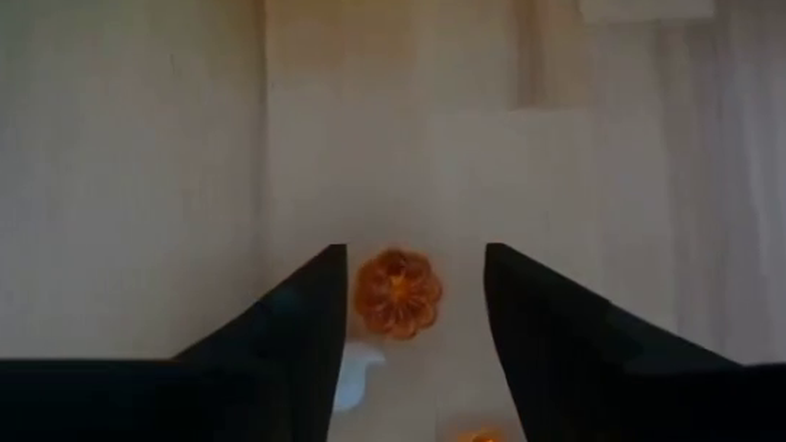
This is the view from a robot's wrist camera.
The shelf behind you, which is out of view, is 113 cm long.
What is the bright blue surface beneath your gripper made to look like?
It's pale beige, like wood.

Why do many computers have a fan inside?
The fan moves air through the computer to keep its parts from overheating.

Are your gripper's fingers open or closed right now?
Open.

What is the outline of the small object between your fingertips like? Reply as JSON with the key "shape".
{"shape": "round with scalloped edges"}

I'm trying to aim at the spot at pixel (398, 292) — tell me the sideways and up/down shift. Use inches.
0.1 to the left, 0.6 down

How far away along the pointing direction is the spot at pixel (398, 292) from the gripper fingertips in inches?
0.5

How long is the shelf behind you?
The shelf behind you is 113 cm long.

